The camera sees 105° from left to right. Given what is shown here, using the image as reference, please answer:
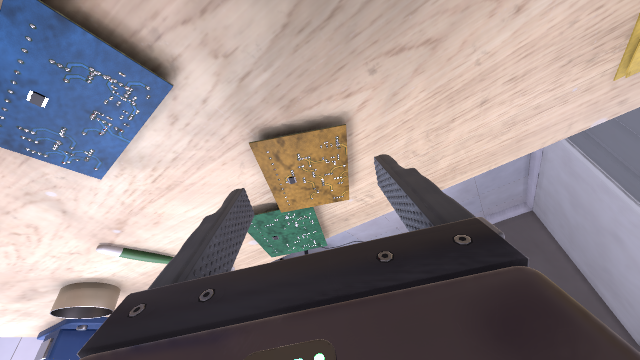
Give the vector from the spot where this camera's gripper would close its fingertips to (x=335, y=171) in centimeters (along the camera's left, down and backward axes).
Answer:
(-2.1, -1.3, -5.7)

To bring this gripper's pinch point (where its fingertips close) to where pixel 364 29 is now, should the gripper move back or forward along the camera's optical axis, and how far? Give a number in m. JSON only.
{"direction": "back", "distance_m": 0.031}

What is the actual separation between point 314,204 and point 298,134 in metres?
0.10

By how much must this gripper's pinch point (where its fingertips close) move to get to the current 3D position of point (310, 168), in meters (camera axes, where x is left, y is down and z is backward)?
(0.003, -0.016, -0.048)

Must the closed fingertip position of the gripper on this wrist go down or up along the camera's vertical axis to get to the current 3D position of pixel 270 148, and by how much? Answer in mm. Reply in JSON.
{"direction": "up", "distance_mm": 31}

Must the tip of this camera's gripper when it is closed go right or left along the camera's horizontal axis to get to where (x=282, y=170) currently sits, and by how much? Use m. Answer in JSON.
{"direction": "left", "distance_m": 0.029}

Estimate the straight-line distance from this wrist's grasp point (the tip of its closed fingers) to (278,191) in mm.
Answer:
77

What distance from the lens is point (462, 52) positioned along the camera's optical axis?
17.7cm

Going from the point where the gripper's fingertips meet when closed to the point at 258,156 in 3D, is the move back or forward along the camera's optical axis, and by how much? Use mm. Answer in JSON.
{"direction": "forward", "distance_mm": 26}

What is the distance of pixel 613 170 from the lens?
1.15 meters

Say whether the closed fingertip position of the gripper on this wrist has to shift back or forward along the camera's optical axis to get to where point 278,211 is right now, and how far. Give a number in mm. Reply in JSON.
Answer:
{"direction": "forward", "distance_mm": 100}

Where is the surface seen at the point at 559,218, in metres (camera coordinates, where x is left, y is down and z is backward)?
(-1.903, 0.306, -1.968)

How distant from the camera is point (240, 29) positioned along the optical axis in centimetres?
14.4

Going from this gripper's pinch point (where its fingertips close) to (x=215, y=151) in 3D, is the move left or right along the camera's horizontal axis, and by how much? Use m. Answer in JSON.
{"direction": "left", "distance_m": 0.085}

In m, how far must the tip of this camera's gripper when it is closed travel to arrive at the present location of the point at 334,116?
0.06

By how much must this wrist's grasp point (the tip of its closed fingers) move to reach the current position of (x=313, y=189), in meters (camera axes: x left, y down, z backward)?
(0.001, 0.005, -0.074)

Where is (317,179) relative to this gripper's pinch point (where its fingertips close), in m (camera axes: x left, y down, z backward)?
(-0.003, -0.005, -0.062)

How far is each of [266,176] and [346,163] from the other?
7.7 cm

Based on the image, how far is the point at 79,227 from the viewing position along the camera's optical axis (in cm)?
27.1

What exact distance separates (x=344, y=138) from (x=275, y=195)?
9.7 cm
